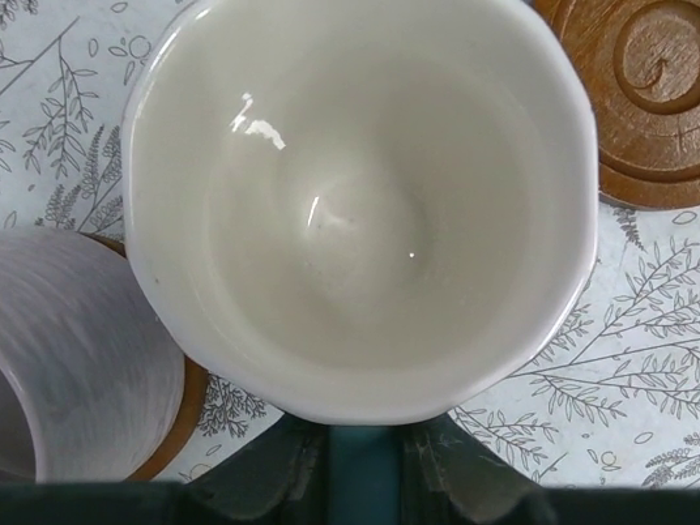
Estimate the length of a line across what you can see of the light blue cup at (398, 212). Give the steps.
True size ≈ 7.7 cm
Opposite edges: (126, 212), (596, 212)
Size in the image = 596 - 126 = 470 px
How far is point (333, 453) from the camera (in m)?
0.10
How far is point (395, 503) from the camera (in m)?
0.10
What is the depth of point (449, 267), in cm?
11.1
